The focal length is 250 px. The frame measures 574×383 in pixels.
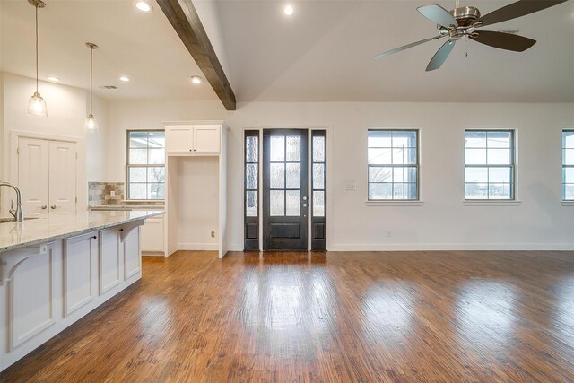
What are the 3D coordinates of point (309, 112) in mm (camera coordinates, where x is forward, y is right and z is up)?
(4777, 437, 1509)

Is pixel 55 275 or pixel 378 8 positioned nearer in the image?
pixel 55 275

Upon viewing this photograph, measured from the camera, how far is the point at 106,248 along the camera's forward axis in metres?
2.68

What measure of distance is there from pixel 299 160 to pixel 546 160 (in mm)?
4781

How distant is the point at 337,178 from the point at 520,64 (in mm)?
3488

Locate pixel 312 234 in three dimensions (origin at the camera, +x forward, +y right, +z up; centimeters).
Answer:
(479, 49, -83)

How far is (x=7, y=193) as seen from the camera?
3740 mm

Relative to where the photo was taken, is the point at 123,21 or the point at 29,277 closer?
the point at 29,277

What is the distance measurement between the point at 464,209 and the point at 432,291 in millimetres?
2636

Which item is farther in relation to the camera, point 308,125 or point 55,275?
point 308,125

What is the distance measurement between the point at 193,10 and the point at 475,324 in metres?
3.94

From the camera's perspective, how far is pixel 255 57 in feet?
12.8

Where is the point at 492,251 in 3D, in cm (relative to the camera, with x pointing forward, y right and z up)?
(473, 390, -114)

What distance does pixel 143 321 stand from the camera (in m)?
2.30

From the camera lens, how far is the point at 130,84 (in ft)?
13.6

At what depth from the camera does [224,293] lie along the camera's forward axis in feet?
9.50

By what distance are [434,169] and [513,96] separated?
198 cm

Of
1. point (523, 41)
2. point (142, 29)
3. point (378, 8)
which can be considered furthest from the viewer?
point (378, 8)

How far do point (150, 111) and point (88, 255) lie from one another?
3.31 meters

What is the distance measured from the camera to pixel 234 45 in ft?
12.1

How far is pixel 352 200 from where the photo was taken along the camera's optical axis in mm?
4789

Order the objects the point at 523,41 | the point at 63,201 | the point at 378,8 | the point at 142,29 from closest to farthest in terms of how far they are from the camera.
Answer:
the point at 523,41, the point at 142,29, the point at 378,8, the point at 63,201

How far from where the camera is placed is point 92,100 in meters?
4.47
